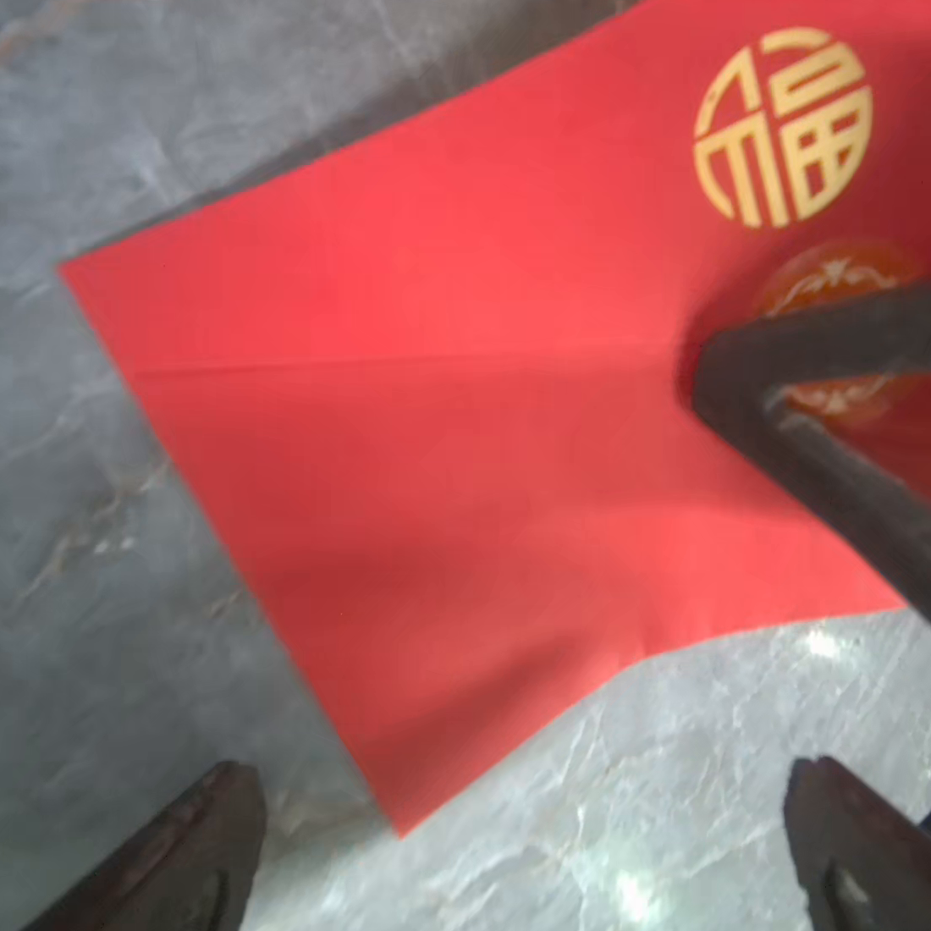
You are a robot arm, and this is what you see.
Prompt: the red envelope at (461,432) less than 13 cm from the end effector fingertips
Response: Yes.

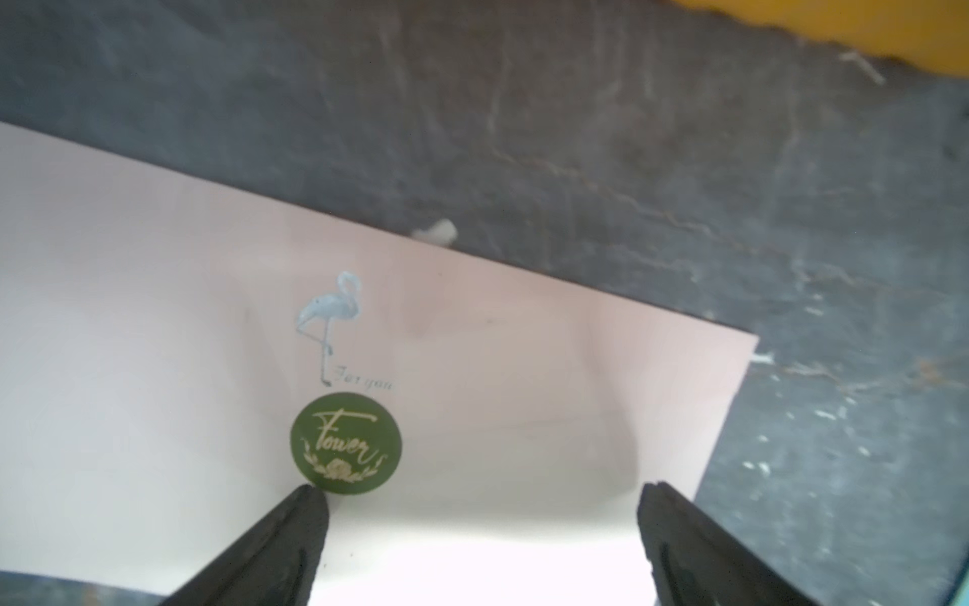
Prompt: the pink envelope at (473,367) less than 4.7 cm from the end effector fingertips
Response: Yes.

